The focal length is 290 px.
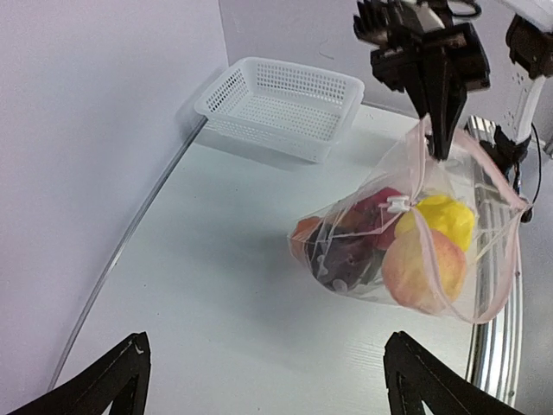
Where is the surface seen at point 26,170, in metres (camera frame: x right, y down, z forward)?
(-0.361, -0.047, 0.334)

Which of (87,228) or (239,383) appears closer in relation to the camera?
(239,383)

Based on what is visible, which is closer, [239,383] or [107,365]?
[107,365]

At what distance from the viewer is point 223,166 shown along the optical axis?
0.666 m

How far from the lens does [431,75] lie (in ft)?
0.631

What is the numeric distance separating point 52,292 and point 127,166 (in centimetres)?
29.5

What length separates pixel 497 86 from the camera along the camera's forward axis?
0.575 meters

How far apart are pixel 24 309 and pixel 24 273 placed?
0.223 feet

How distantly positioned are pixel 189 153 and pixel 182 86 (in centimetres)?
16.8

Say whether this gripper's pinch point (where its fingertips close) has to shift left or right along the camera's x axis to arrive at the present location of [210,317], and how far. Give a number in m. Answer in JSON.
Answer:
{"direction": "left", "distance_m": 0.099}

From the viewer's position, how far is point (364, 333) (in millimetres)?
437

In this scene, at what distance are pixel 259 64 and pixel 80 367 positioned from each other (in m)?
0.832

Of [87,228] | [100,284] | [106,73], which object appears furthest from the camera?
[100,284]

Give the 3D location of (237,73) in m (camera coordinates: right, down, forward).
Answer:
(-0.084, -0.347, 0.736)

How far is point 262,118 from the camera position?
74.3cm

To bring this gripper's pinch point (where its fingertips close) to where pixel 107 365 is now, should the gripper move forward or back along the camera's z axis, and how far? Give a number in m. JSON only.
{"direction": "back", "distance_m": 0.025}

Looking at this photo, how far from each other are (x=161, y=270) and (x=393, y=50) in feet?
1.688

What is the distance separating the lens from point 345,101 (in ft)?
2.296

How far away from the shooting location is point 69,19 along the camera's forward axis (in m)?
0.321

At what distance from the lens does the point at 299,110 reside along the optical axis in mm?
754

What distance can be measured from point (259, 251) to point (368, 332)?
0.243 meters

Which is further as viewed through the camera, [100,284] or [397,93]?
[397,93]

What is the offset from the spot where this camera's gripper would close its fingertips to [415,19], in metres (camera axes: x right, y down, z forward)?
(0.105, -0.183, 0.070)

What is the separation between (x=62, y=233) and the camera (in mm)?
429

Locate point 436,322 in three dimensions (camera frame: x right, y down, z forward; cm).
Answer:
(29.5, 21.1, 42.9)

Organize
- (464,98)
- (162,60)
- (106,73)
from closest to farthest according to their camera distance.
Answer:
(464,98), (106,73), (162,60)

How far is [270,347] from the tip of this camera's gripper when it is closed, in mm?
390
